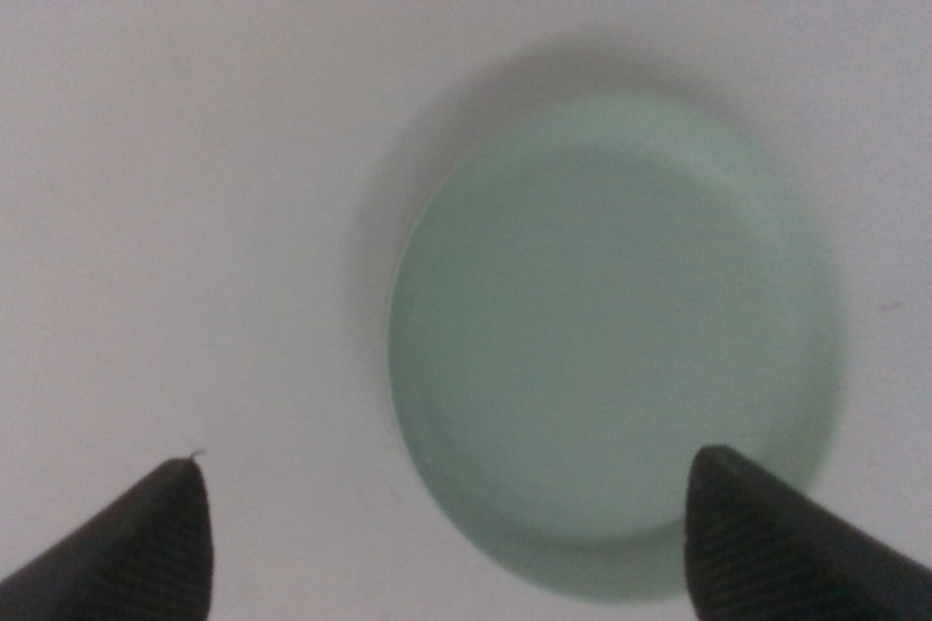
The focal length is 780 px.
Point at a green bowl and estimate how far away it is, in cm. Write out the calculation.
Pixel: (611, 346)
Edges: (429, 489), (793, 194)
Size in the image = √((793 - 429)² + (489 - 194)²) = 469 px
Actual size ≈ 19.5 cm
Depth = focal length × actual size / size in the image = 780 × 19.5 / 469 = 32.4 cm
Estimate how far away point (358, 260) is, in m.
0.30
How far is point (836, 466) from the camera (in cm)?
33.7
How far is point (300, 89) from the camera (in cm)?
29.4
